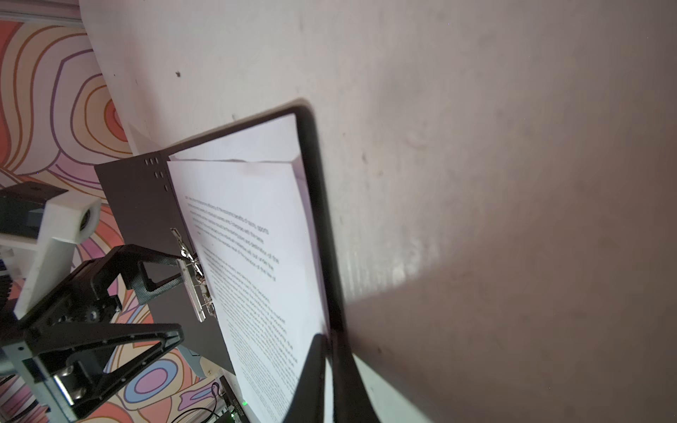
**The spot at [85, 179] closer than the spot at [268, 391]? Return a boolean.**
False

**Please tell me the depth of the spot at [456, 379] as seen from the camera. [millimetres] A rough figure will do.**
Roughly 62 mm

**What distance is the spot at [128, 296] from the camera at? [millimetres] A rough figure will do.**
Roughly 582 mm

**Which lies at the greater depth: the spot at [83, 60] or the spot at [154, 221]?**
The spot at [83, 60]

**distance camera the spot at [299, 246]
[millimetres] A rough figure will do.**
Roughly 96 mm

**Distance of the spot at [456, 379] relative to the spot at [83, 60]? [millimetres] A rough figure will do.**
Roughly 756 mm

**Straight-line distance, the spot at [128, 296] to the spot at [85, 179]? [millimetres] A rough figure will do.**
Roughly 274 mm

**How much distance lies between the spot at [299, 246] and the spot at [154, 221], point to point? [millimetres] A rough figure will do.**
Roughly 297 mm

